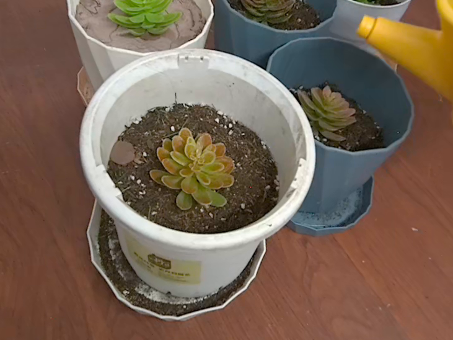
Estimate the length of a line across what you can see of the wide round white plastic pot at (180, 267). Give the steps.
Actual span ≈ 15.9 cm
Opposite edges: (106, 211), (301, 110)
Span in the image = √((301 - 106)² + (211 - 110)²) = 220 px
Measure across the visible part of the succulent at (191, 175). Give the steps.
Actual span ≈ 5.9 cm
Opposite edges: (182, 210), (204, 133)
Span in the image = √((204 - 182)² + (210 - 133)²) = 80 px
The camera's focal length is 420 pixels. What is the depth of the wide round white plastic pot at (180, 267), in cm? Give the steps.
Distance = focal length · actual span / span in the image = 420 · 15.9 / 220 = 30.4 cm
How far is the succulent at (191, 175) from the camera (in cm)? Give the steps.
Distance = focal length · actual span / span in the image = 420 · 5.9 / 80 = 31.0 cm
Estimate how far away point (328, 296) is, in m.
0.389
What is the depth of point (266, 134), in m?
0.360
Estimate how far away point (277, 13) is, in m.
0.463
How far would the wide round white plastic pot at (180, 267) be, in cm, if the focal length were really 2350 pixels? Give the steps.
Distance = focal length · actual span / span in the image = 2350 · 15.9 / 220 = 169.8 cm
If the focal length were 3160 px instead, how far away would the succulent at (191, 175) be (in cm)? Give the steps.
Distance = focal length · actual span / span in the image = 3160 · 5.9 / 80 = 233.1 cm
